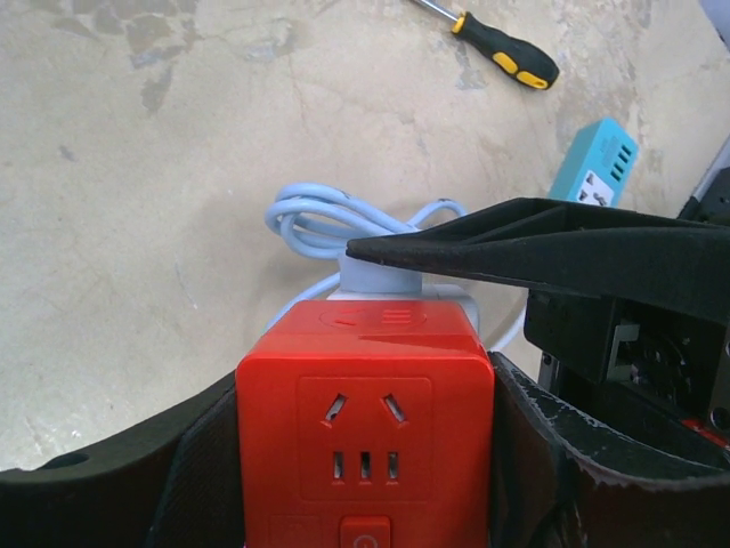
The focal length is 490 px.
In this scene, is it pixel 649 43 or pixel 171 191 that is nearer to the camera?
pixel 171 191

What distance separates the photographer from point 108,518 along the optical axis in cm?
6.5

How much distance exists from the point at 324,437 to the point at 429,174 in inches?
11.98

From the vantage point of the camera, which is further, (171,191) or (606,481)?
(171,191)

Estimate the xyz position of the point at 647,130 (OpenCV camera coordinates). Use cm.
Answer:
(29.4, -14.9, 48.5)

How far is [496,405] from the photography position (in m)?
0.108

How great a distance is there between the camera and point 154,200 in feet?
1.020

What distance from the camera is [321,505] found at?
0.109m

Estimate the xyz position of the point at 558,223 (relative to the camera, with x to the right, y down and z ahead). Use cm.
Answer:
(7.0, -1.8, 17.1)

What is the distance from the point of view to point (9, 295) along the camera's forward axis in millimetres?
279

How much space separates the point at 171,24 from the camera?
0.327 metres

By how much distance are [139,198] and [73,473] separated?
0.881 ft

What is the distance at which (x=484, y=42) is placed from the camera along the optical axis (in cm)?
40.0

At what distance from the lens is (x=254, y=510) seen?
11.0 centimetres

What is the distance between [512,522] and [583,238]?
0.077 m

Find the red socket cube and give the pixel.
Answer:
(364, 424)

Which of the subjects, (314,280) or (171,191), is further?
(314,280)
